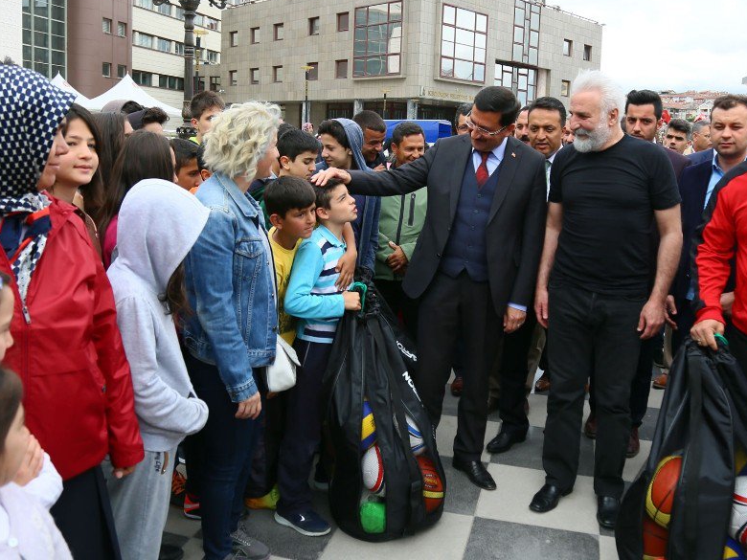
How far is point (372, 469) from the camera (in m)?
2.72
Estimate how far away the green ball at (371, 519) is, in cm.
270.9
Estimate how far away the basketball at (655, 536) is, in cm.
239.6
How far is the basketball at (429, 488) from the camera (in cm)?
283.4
